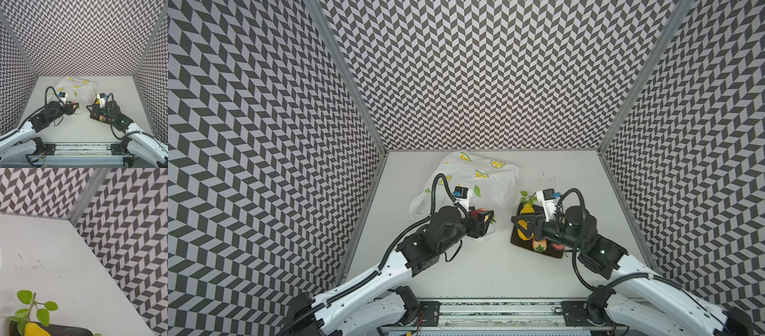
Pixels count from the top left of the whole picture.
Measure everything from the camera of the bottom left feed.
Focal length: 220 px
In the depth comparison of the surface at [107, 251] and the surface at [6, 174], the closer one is the surface at [6, 174].
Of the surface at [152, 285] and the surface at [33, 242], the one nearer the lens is the surface at [33, 242].
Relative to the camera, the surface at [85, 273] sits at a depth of 68.4cm.
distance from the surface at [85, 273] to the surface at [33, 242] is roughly 17.1cm
